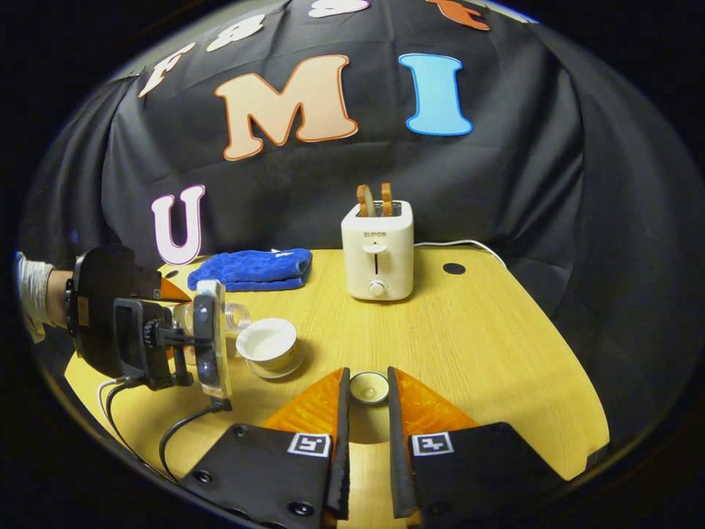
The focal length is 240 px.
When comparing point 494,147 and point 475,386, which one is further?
point 494,147

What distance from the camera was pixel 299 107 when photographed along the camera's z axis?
1.551 ft

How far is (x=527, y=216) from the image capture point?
1.611 ft

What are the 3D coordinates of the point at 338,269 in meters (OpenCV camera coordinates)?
(-0.036, 0.014, 0.593)

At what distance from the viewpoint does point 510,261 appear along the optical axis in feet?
1.92

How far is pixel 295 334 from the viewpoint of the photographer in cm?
29.1

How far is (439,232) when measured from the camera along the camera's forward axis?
1.939 feet

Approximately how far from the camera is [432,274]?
51.3cm

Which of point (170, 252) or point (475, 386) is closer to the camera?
point (475, 386)

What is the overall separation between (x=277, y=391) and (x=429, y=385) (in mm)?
197

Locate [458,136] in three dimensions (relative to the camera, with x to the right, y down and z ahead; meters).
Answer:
(0.249, -0.357, 0.451)

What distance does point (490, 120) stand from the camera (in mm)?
399

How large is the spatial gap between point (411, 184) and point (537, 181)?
0.34 metres

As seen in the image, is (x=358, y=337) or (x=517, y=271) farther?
(x=517, y=271)

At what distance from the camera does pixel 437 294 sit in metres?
0.44

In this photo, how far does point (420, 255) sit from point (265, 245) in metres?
0.48

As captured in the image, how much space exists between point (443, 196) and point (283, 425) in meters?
0.59

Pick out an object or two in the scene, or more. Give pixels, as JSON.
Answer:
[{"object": "small white teacup lid", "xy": [369, 386]}, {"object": "grey sleeve", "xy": [34, 291]}]
